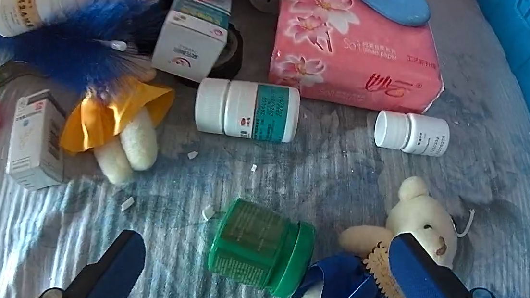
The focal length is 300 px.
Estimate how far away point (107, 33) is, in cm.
14.5
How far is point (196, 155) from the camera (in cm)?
18.3
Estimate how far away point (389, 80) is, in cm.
17.1
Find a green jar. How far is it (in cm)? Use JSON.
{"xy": [261, 249], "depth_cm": 12.5}
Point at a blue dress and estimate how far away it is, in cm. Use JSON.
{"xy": [366, 280], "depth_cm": 12.4}
